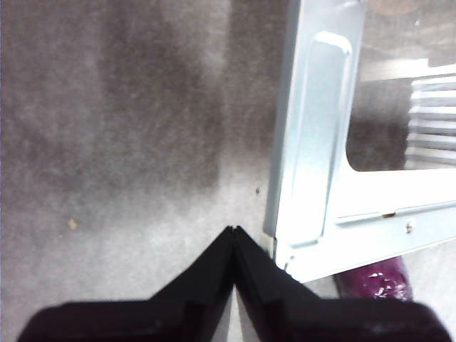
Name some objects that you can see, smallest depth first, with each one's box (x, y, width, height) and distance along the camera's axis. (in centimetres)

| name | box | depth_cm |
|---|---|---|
| silver metal frame | [264, 0, 192, 281] | 11.4 |
| dark purple object | [335, 256, 78, 45] | 19.9 |

